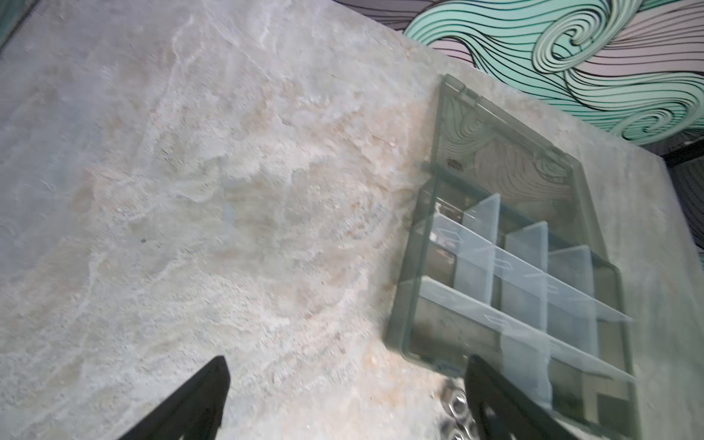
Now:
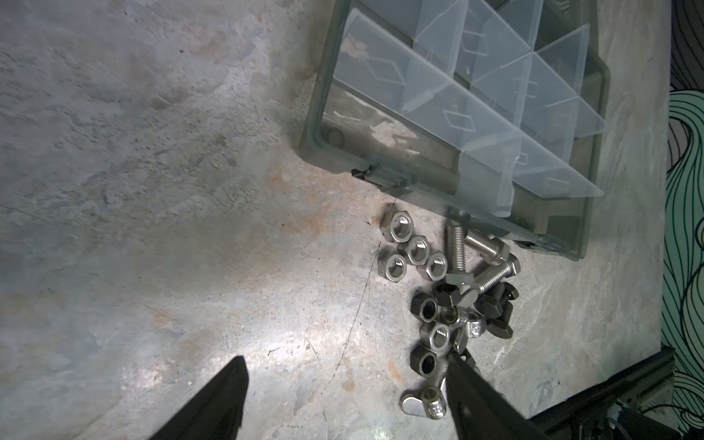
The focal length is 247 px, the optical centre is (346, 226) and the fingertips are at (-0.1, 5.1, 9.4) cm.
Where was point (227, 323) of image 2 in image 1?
out of view
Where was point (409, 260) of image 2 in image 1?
[467, 435]
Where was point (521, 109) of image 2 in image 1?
[545, 311]
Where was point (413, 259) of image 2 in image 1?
[470, 434]
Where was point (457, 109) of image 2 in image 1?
[495, 316]
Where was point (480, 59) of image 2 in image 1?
[506, 271]
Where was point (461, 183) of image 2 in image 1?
[505, 360]
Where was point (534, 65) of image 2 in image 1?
[549, 279]
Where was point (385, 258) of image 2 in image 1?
[447, 432]
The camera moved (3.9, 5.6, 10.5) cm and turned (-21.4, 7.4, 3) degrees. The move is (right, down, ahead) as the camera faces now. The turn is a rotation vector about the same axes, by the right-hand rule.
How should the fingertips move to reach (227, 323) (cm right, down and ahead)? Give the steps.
In image 1: out of view, so can't triangulate
Estimated depth: about 15.6 cm
Right of the camera: about -7.5 cm
Down from the camera: about 5.7 cm
From the fingertips = (right, down, depth) - fingertips = (-7.5, 5.7, 15.6) - (-0.1, 5.1, 9.4) = (-7.4, 0.6, 6.2) cm
Is that point where the fingertips would close? no
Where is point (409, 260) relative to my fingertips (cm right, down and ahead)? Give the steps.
In image 1: (467, 435)
Lens distortion: small, but non-square pixels can throw off triangulation
Estimated depth: about 20.5 cm
Right of the camera = (x - centre x) * depth / focal length = (409 - 346) * 20.5 / 247 = 5.2 cm
Down from the camera = (y - centre y) * depth / focal length = (260 - 226) * 20.5 / 247 = 2.8 cm
From the fingertips = (right, down, depth) - fingertips = (5.2, 2.8, 20.5) - (-0.1, 5.1, 9.4) = (5.3, -2.3, 11.1) cm
Is that point where the fingertips would close? no
